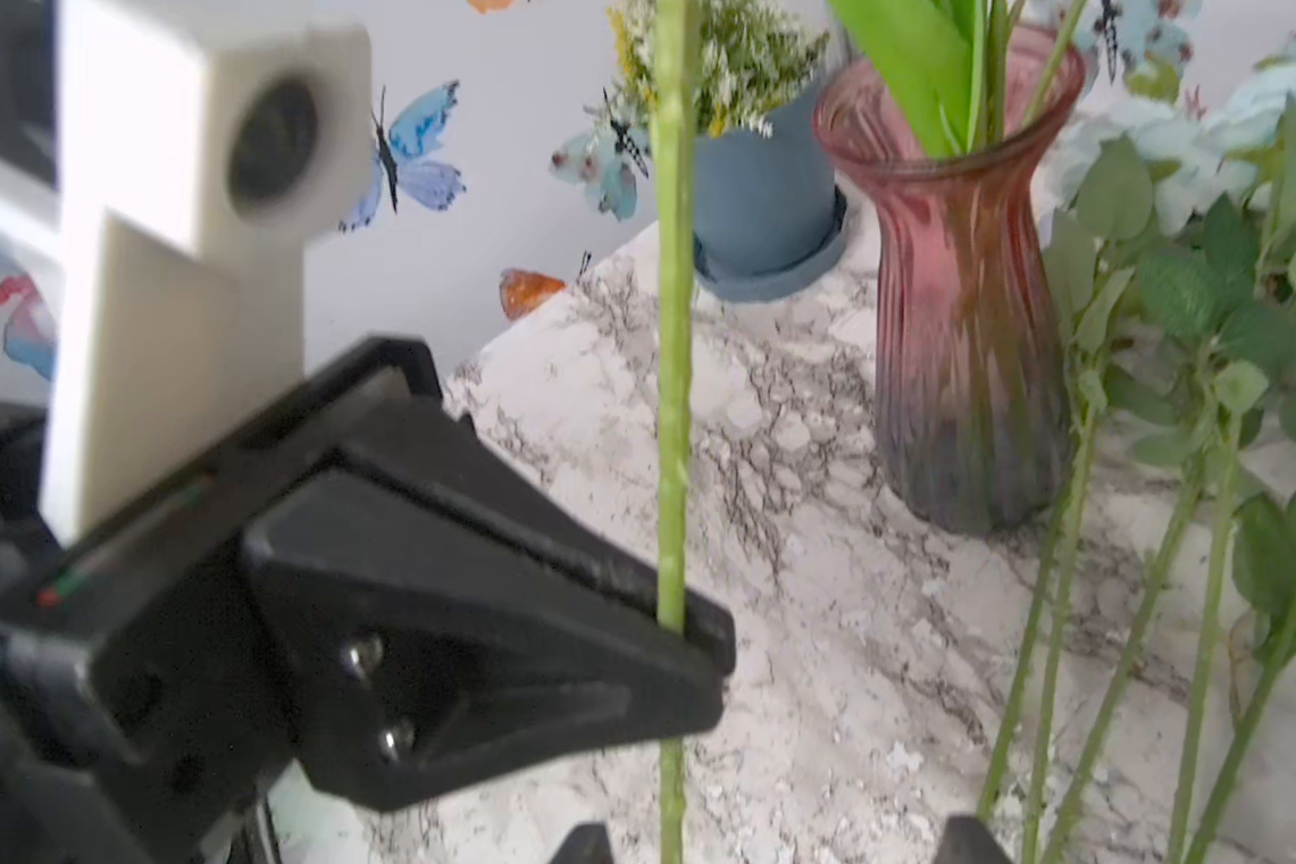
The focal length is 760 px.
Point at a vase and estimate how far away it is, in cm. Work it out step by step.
Location: (767, 199)
Endpoints: (748, 129), (782, 295)
Apparent size = √((782 - 748)² + (295 - 129)²) = 169 px
Actual size ≈ 11.9 cm
Depth = focal length × actual size / apparent size = 760 × 11.9 / 169 = 53.5 cm
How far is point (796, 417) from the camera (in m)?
0.499
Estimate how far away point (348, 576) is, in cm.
11.7
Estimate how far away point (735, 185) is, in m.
0.518
